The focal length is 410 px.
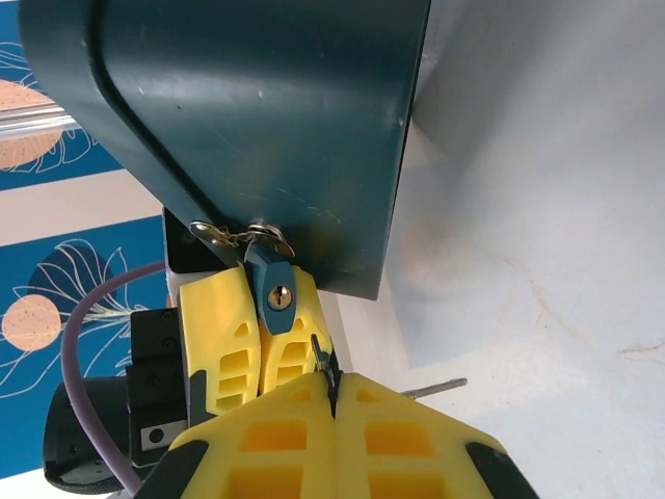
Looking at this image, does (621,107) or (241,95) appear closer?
(241,95)

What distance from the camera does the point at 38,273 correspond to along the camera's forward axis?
769 millimetres

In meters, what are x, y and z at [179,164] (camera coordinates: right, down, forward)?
(-0.038, -0.021, 0.102)

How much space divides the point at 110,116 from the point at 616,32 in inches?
5.10

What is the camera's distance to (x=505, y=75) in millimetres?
158

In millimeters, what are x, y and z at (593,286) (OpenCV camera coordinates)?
(89, 12, 136)

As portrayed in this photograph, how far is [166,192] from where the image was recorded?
11.5 cm

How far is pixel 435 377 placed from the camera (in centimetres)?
31.3

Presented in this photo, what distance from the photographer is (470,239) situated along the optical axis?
0.214 m

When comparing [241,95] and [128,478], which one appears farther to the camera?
[128,478]

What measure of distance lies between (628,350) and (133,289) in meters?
0.810

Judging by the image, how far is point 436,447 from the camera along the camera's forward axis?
6.3 cm

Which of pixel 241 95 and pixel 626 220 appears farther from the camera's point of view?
pixel 626 220

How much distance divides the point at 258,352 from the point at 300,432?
0.246ft

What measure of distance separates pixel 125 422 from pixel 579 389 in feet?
0.747

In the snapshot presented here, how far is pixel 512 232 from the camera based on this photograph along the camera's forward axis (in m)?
0.176

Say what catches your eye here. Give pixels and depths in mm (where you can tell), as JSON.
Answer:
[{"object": "padlock", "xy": [273, 292], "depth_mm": 131}, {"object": "key", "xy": [323, 360]}, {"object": "dark box", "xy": [261, 104], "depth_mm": 75}]

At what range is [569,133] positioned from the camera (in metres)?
0.133
